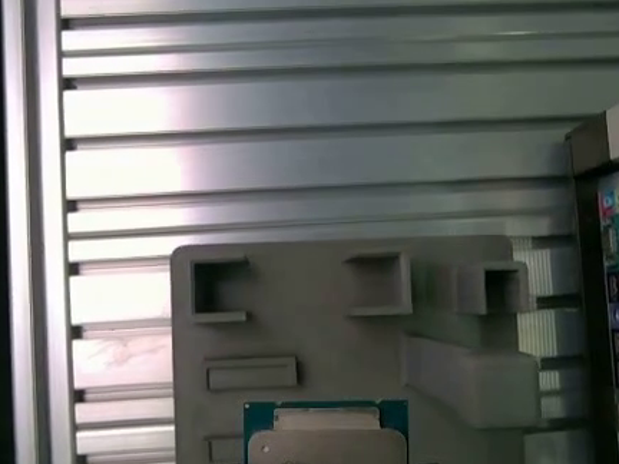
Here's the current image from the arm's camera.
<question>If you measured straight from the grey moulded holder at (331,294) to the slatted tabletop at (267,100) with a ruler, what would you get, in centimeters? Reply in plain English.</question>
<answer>The Euclidean distance from the grey moulded holder at (331,294) to the slatted tabletop at (267,100) measures 13.2 centimeters.</answer>
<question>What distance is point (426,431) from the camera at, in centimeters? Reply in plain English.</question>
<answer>The distance from the camera to point (426,431) is 35.0 centimeters.</answer>
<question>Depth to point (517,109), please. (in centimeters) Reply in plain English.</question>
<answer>In this image, the depth of point (517,109) is roughly 38.6 centimeters.</answer>
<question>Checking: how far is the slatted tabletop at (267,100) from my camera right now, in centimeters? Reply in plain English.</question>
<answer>The distance between the lens and the slatted tabletop at (267,100) is 37.4 centimeters.</answer>
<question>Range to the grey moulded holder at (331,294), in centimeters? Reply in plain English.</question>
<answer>The z-distance from the camera to the grey moulded holder at (331,294) is 35.5 centimeters.</answer>
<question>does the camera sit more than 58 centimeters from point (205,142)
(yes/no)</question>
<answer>No</answer>
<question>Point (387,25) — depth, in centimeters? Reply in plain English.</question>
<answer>Relative to the camera, point (387,25) sits at a depth of 38.6 centimeters.</answer>
